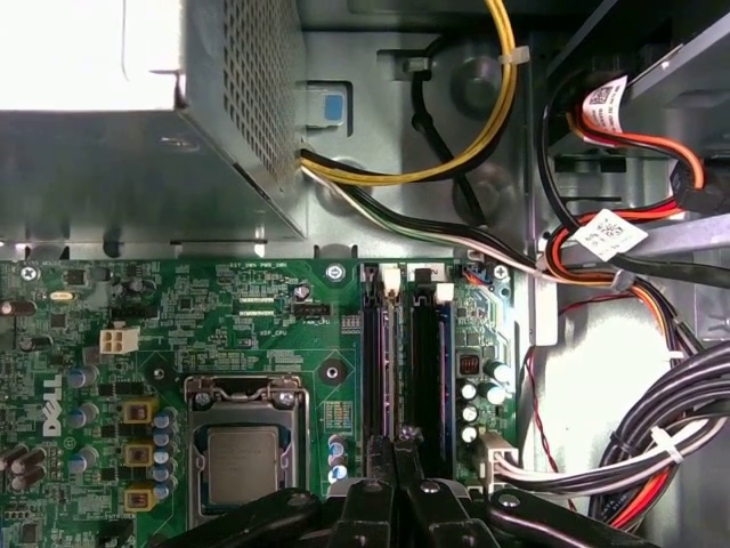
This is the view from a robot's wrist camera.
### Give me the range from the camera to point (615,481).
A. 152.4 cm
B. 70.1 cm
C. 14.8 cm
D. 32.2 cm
C

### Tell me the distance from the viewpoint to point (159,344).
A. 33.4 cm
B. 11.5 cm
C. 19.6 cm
C

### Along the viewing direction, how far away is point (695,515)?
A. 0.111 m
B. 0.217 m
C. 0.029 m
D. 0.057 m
B

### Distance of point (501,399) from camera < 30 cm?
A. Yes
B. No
A

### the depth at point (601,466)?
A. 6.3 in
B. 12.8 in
A

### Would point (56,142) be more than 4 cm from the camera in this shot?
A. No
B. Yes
B

